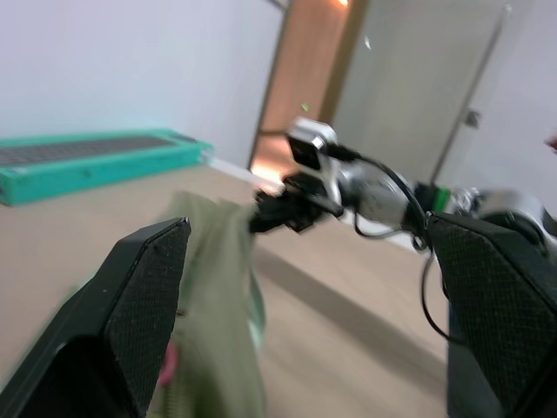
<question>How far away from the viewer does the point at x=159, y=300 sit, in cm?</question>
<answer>7.7 centimeters</answer>
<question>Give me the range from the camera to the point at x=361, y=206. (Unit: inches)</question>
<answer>16.1 inches</answer>
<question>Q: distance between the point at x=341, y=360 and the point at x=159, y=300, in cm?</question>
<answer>32.8 centimeters</answer>
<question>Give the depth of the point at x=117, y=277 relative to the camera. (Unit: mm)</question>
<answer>64 millimeters</answer>
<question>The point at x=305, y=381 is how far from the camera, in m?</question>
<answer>0.320 meters</answer>
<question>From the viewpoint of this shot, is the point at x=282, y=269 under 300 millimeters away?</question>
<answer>No</answer>
